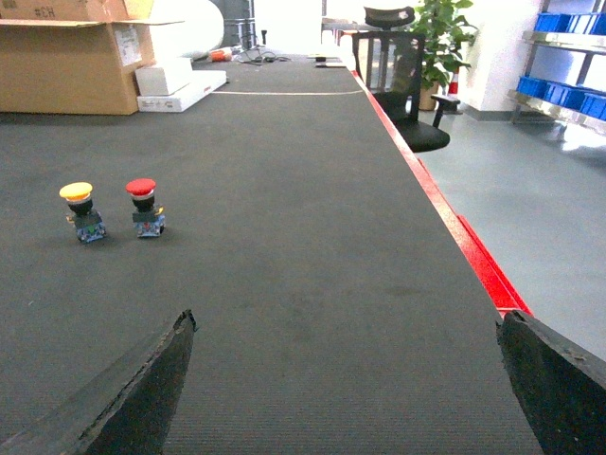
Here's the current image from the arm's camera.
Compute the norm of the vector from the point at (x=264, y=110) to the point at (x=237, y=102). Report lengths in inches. Estimated: 6.0 in.
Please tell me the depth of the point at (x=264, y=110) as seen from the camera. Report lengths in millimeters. Close to 1217 mm.
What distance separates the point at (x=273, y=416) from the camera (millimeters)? Looks like 315 mm.
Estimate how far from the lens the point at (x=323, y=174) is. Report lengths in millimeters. Close to 767 mm.
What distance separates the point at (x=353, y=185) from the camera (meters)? 0.725 m, roughly.
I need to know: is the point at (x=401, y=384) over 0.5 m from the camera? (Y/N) N
